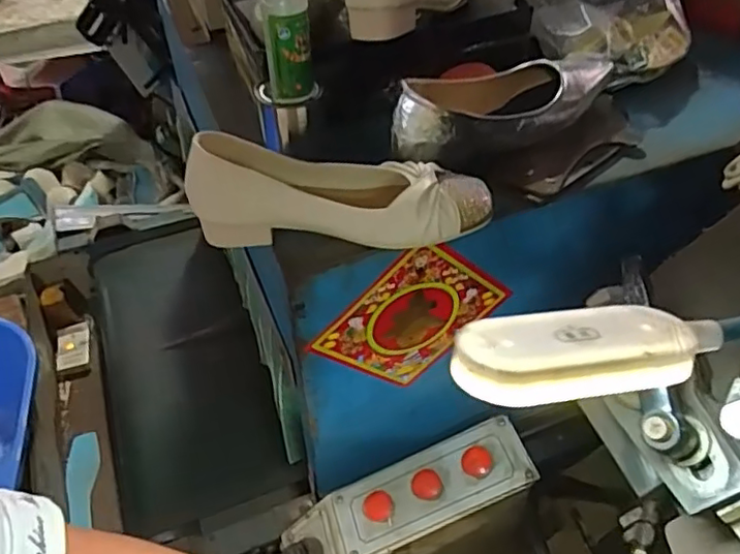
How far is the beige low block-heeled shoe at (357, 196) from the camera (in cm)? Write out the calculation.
Edge pixels: (185, 192), (492, 196)
True span parallel to the image plane ≈ 25.3 cm
Span in pixels = √((492 − 185)² + (196 − 192)²) = 307 px
Focal length ≈ 630 px
Distance = focal length × true span ÷ span in pixels = 630 × 25.3 ÷ 307 = 51.9 cm
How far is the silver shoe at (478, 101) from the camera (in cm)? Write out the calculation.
Edge pixels: (392, 119), (605, 87)
True span parallel to the image plane ≈ 20.5 cm
Span in pixels = √((605 − 392)² + (119 − 87)²) = 215 px
Distance = focal length × true span ÷ span in pixels = 630 × 20.5 ÷ 215 = 60.1 cm
